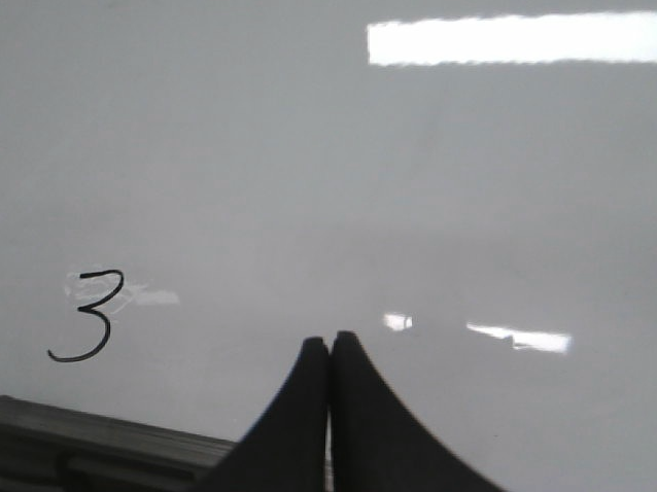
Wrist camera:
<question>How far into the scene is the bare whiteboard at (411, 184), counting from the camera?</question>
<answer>32.1 centimeters.</answer>
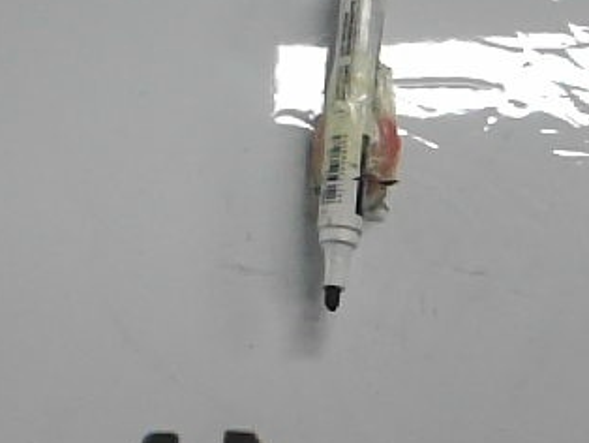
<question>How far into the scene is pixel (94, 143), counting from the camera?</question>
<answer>32.2 centimeters.</answer>
